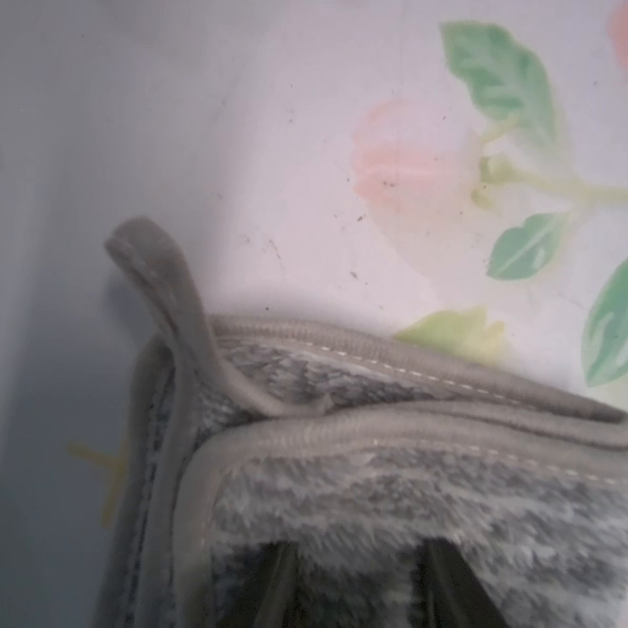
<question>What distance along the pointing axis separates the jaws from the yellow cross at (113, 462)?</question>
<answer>0.3 inches</answer>
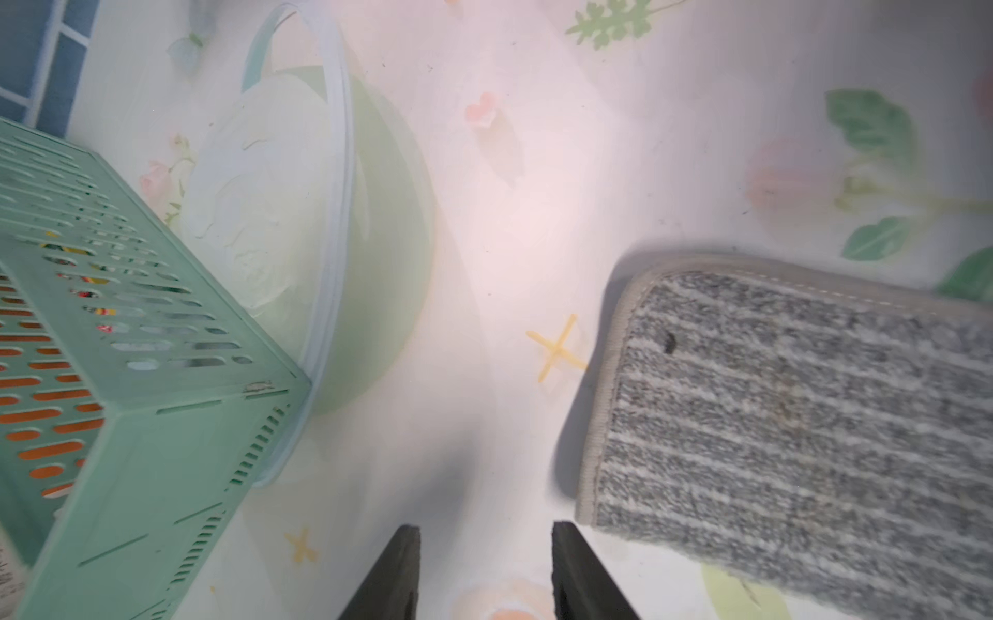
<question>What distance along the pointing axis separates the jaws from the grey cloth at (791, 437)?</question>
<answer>1.5 inches</answer>
